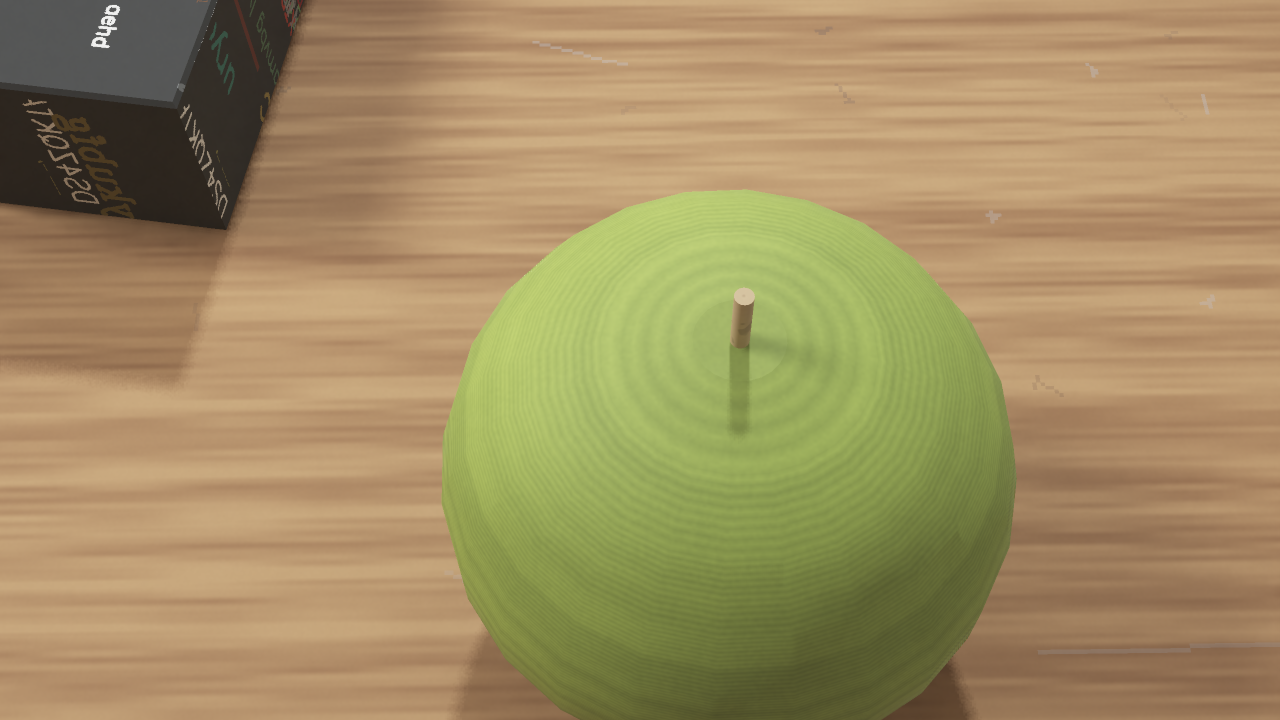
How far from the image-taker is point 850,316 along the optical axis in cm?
19.8

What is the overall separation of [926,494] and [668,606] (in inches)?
1.39

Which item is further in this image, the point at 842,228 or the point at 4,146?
the point at 4,146

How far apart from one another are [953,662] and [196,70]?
164 mm

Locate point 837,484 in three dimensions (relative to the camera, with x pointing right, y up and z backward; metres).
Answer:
(0.024, -0.015, -0.189)

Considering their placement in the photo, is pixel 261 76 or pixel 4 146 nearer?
pixel 4 146

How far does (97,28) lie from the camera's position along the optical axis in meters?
0.271

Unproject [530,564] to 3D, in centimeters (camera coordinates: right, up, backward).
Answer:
(-1.4, -2.6, -19.7)

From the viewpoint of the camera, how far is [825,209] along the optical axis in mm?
220

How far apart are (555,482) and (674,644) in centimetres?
2.5

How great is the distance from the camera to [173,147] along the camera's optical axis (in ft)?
0.897

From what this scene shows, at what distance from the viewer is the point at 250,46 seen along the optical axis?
0.295 metres

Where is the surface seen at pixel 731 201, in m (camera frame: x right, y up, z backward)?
(0.013, 0.022, -0.214)

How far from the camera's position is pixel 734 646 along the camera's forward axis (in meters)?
0.190

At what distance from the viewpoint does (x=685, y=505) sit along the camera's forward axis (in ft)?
0.616

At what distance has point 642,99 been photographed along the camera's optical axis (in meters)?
0.311

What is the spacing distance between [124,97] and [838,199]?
13.2 cm

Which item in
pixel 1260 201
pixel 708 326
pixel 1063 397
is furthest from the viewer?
pixel 1260 201

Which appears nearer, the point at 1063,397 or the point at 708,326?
the point at 708,326

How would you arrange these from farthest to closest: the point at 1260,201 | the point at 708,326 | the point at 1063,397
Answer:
the point at 1260,201
the point at 1063,397
the point at 708,326

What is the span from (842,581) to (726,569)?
15 millimetres

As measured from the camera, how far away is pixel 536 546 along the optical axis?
0.641 ft
